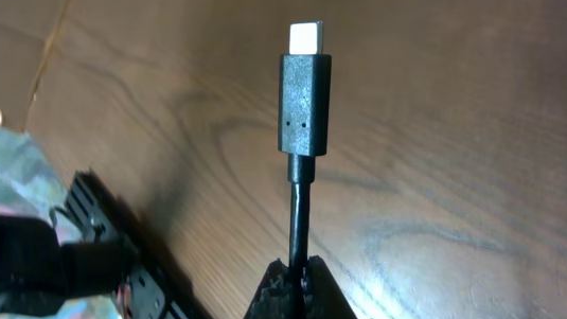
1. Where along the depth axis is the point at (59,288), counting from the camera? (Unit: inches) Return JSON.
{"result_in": 12.4}
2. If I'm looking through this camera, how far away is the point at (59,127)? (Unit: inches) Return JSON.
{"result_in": 25.2}
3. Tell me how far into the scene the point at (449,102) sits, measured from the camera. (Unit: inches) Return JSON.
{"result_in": 9.4}
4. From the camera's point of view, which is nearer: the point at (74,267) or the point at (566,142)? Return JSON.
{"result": "point at (566,142)"}
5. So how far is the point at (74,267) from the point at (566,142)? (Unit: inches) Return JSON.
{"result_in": 16.3}
